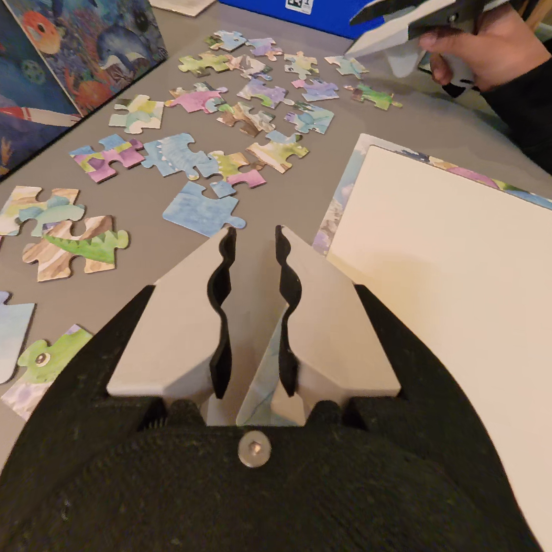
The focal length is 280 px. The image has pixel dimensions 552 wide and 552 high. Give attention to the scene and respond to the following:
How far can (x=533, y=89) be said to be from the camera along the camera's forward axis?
284mm

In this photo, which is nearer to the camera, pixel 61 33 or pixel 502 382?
pixel 502 382

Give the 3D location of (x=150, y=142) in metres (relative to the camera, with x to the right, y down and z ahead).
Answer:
(-0.117, -0.126, 0.244)

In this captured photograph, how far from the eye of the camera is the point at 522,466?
0.166 metres

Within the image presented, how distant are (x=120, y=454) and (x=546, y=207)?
382 mm

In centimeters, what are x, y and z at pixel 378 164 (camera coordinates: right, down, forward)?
(10.1, -11.1, 27.5)

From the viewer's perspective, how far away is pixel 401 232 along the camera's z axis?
236 millimetres

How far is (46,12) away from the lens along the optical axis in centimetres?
19.7

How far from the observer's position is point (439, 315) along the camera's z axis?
20.4 centimetres

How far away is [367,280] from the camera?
208 millimetres

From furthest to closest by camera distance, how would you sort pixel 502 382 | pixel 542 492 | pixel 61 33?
pixel 61 33 → pixel 502 382 → pixel 542 492

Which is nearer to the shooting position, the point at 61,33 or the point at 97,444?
the point at 97,444

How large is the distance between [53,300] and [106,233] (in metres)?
0.055

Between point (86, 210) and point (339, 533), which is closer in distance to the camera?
point (339, 533)

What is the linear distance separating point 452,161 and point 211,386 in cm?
33.7

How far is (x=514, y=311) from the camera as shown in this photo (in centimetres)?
21.5

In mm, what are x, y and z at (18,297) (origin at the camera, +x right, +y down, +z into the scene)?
(-159, 13, 162)

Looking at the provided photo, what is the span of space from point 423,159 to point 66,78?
346 millimetres

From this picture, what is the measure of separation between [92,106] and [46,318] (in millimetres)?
211

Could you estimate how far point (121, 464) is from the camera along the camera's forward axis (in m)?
0.048

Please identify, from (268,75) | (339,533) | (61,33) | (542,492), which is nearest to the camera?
(339,533)

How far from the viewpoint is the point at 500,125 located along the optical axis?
0.345 metres

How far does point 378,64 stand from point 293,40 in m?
0.128
